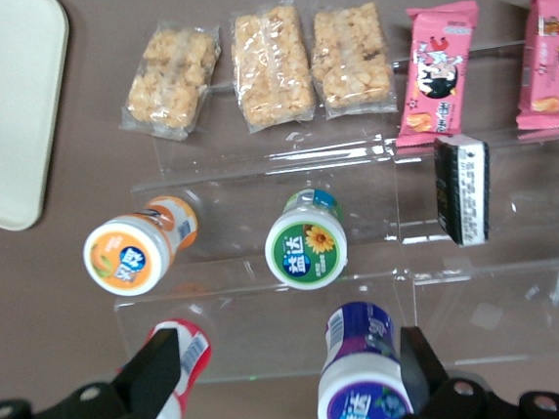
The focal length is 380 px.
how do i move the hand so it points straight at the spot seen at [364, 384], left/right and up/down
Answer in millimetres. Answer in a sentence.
The end effector points straight at the spot seen at [364, 384] after shifting 35mm to the right and 49mm down.
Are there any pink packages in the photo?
Yes, at the upper right
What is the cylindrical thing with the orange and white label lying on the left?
A small plastic bottle or jar
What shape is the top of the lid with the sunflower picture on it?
Round
